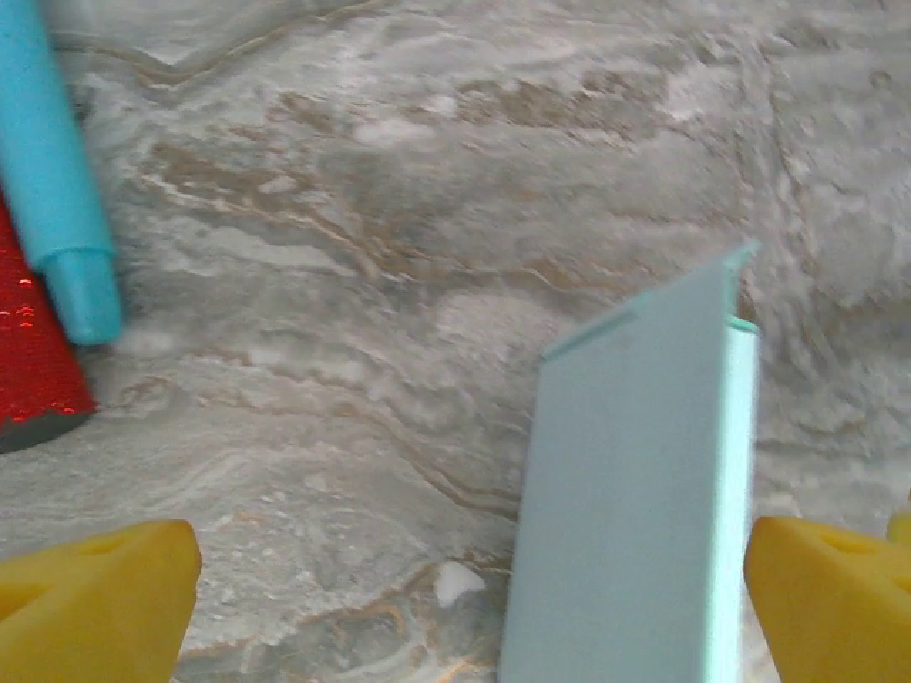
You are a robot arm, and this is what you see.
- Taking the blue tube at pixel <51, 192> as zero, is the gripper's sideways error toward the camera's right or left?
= right
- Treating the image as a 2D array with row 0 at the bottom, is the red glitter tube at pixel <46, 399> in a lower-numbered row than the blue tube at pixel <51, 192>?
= yes
